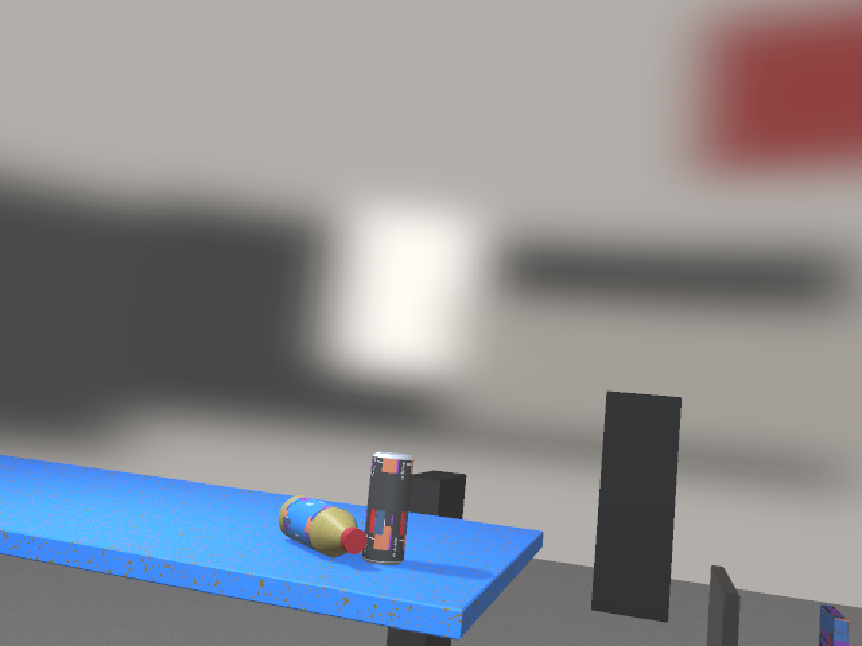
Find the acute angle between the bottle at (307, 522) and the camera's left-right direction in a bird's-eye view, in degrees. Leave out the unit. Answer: 56
